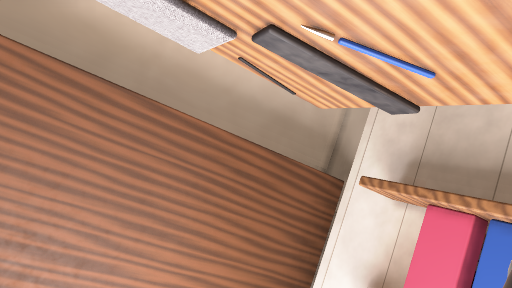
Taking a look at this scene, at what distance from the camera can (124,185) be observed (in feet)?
4.667

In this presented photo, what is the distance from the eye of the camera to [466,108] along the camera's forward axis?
1390mm

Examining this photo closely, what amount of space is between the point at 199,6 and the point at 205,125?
2.833 feet

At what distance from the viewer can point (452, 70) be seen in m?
0.628

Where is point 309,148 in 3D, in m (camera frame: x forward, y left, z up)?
(2.268, -0.322, -0.027)

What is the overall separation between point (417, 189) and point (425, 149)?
1.070 ft

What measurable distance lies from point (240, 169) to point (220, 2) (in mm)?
1044

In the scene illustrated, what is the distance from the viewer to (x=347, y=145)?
7.427 ft

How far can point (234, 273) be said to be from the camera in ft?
5.501

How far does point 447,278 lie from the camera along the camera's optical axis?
1.094 meters

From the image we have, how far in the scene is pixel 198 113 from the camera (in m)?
1.914

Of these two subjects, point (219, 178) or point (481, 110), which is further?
point (219, 178)

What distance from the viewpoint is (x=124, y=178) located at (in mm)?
1421

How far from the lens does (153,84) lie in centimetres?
179.5

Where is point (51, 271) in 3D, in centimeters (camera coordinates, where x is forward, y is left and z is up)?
(132.2, 71.7, -44.7)

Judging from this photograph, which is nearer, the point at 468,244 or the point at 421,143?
the point at 468,244

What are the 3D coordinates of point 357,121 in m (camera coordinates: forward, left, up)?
(2.265, -0.610, 0.135)

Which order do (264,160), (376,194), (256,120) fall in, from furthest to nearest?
1. (256,120)
2. (264,160)
3. (376,194)

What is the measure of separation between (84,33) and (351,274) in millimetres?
1529

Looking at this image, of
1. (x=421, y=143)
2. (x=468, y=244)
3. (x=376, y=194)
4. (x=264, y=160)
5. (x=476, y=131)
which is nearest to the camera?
(x=468, y=244)

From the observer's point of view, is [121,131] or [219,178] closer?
[121,131]

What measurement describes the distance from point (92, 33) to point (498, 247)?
1.691m

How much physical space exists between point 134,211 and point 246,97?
2.904ft
